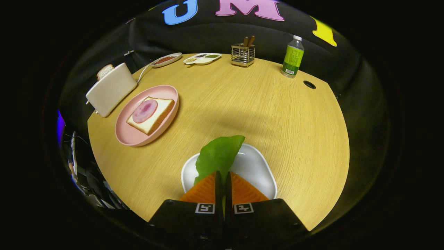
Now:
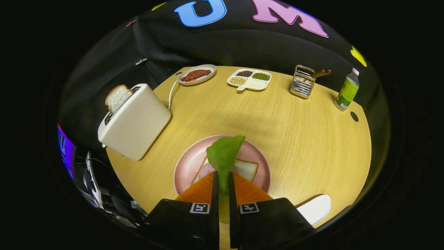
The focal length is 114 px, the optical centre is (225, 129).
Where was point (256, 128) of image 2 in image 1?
[187, 85]
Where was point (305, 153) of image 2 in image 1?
[224, 98]
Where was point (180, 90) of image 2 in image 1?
[150, 71]
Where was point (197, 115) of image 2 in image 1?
[153, 83]
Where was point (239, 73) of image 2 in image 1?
[197, 56]
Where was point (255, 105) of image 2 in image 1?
[195, 72]
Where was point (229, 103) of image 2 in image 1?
[177, 74]
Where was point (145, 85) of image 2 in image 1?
[123, 64]
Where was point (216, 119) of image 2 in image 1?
[163, 83]
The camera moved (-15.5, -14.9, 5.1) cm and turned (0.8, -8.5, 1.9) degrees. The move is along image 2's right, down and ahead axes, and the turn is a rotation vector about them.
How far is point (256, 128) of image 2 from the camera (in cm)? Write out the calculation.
Same point in image 1: (187, 85)
Lens distortion: too large to triangulate
Depth by eye ≈ 28.3 cm
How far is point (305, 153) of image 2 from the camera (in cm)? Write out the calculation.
Same point in image 1: (224, 98)
Lens distortion: too large to triangulate
Depth by eye ≈ 21.6 cm
